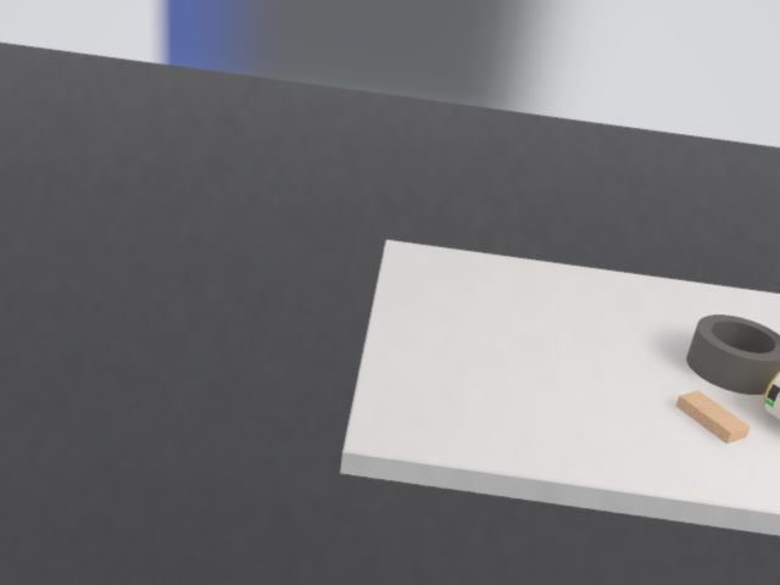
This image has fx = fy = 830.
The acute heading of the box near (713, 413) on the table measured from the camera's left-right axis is 60°.
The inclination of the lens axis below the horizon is 27°.
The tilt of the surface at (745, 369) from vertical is 0°.
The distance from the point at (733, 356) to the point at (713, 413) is 3.7in.
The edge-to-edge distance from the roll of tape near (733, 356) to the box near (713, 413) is 2.1in.
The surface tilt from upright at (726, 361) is 0°.
